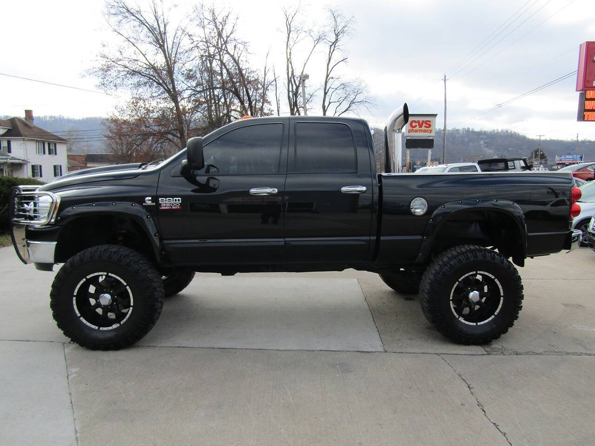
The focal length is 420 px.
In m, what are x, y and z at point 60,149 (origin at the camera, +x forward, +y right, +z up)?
(63.22, -35.85, 11.08)

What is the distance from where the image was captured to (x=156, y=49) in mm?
29141

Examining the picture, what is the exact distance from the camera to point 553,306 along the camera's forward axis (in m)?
5.01

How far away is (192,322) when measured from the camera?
4500mm

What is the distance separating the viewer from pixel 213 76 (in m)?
27.7

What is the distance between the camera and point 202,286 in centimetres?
587

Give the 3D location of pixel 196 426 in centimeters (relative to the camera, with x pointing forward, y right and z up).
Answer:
(267, -65, -130)

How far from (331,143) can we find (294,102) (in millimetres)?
33521

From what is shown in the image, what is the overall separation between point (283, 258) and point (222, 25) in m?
27.3

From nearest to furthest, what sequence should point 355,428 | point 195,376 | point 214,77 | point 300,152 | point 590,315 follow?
point 355,428, point 195,376, point 300,152, point 590,315, point 214,77

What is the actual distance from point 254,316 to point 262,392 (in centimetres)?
165

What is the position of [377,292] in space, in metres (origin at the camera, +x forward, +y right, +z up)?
(5.59, 1.07, -0.93)

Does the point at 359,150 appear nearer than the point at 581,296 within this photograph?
Yes

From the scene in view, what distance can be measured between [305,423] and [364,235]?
5.81ft

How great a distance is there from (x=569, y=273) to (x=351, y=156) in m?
4.95

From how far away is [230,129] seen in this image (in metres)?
3.92

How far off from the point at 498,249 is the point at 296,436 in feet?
10.1

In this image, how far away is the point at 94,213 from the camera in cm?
367

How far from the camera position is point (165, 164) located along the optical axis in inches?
151

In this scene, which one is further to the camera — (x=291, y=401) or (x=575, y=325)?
(x=575, y=325)

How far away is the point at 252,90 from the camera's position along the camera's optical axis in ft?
97.8

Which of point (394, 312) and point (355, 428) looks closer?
point (355, 428)

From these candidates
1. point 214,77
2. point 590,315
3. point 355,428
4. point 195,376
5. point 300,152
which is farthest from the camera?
point 214,77
